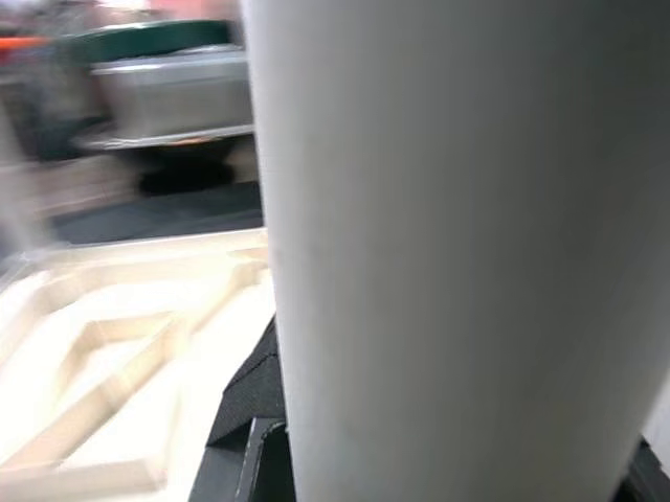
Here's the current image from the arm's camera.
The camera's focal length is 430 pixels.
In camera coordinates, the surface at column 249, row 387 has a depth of 3 inches.
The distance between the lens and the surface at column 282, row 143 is 2 inches.
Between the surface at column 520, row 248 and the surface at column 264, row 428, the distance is 2 inches.
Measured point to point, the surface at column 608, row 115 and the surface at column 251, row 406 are 2 inches apart.
